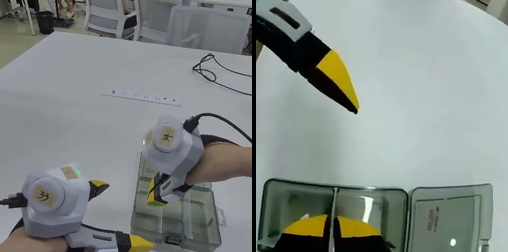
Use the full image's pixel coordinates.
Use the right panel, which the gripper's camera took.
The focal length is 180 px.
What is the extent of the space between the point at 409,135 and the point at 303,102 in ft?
0.433

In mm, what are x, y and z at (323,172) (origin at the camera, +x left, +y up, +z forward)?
(58, -48, 169)

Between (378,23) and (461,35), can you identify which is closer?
(378,23)

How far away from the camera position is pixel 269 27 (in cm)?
9.0

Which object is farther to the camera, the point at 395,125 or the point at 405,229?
the point at 395,125

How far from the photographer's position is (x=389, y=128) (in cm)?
20.7

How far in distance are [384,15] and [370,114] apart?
0.241 meters

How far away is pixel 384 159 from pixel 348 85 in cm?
9.5

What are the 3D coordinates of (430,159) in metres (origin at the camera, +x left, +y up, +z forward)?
(-0.058, -0.037, 0.203)

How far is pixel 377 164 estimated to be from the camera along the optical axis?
0.186m

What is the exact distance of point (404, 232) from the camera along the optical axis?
0.419 ft

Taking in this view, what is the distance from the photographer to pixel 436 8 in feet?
1.311

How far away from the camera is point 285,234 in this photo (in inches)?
2.52

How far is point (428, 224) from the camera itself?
0.144 meters

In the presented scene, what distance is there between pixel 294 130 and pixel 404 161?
12.7 cm

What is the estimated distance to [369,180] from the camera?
17.6cm

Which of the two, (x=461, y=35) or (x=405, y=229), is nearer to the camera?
(x=405, y=229)
